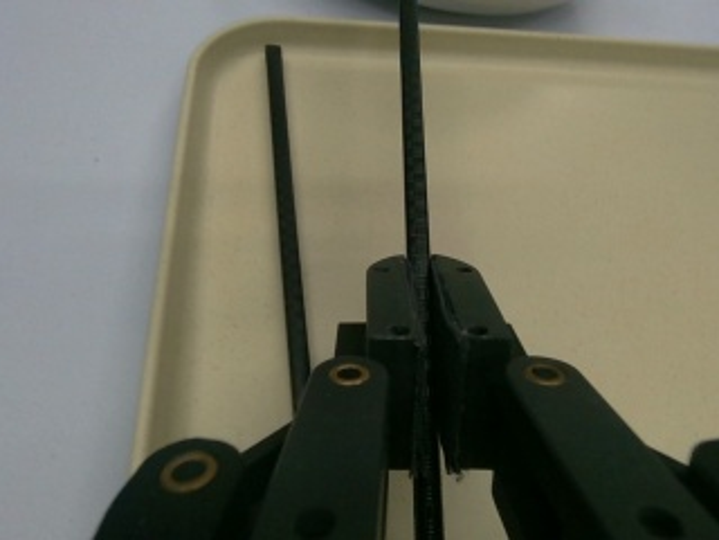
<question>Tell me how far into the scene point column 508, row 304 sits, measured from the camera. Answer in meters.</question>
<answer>0.144 m.</answer>
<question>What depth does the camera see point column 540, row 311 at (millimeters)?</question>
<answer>144 mm.</answer>
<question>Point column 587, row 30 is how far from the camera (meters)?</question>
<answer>0.243 m.</answer>
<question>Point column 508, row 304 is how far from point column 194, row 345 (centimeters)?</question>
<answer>8.9 cm.</answer>
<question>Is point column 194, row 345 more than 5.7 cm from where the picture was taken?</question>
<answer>Yes.</answer>
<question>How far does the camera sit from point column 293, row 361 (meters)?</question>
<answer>0.124 m.</answer>
